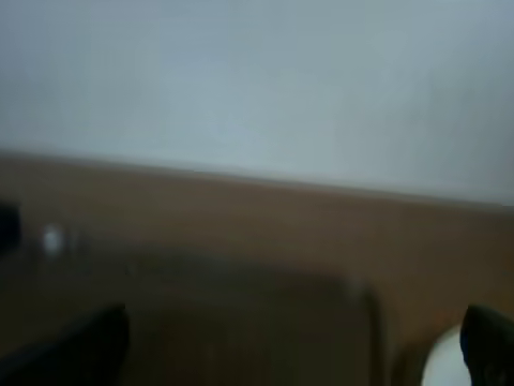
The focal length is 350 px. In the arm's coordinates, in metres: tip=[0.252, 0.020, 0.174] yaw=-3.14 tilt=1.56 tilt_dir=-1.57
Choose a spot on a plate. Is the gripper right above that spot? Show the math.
Plate: at (452, 359)
Going straight down, the gripper lands: below the image
Error right in the image ≈ 0.141 m
Error up in the image ≈ 0.131 m
Image right, in the arm's axes = (cos(yaw), sin(yaw)) = (cos(-3.14), sin(-3.14)) = (-1.000, -0.002)
Image up, in the arm's axes = (-sin(yaw), cos(yaw)) = (0.002, -1.000)
Move = error right × image right + error up × image up = 0.141 × (-1.000, -0.002) + 0.131 × (0.002, -1.000) = (-0.141, -0.131) m
Target = tip + move = (0.252, 0.020) + (-0.141, -0.131) = (0.111, -0.111) m
Length of the move = √((-0.141)² + (-0.131)²) = 0.192 m
Lined up (within 0.02 m)? 0.192 ≥ 0.02, so no
